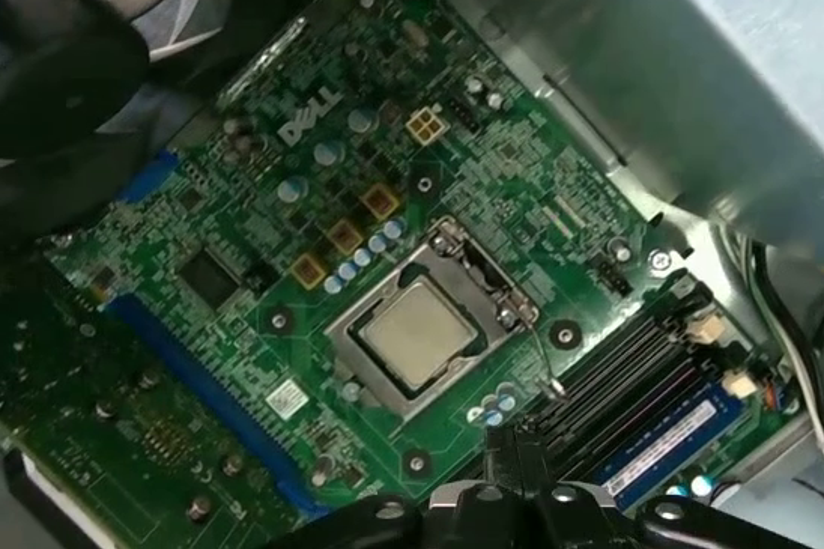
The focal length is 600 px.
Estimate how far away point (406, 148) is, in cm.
21.3
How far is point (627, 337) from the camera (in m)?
0.214
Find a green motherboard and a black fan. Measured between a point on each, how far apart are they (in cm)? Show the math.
Green motherboard: pixel (390, 250), depth ≈ 21.6 cm
Black fan: pixel (103, 74), depth ≈ 11.8 cm
Difference in the image plane ≈ 6.1 cm
Depth difference = 21.6 − 11.8 = 9.8 cm
Distance = √(difference in the image plane² + depth difference²) = √(6.1² + 9.8²) = 11.5 cm
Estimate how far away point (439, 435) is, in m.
0.224
